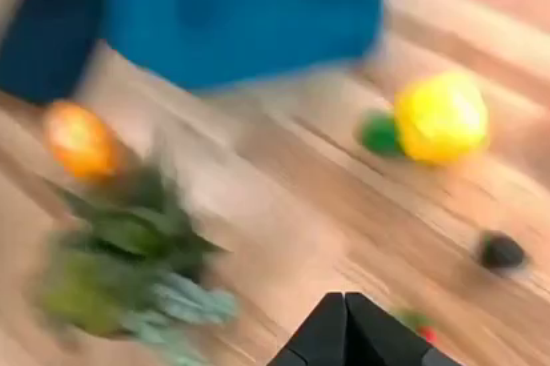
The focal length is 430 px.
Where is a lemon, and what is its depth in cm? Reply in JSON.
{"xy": [442, 115], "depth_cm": 24.4}
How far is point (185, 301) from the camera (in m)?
0.260
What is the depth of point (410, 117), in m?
0.254
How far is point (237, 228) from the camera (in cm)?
31.7
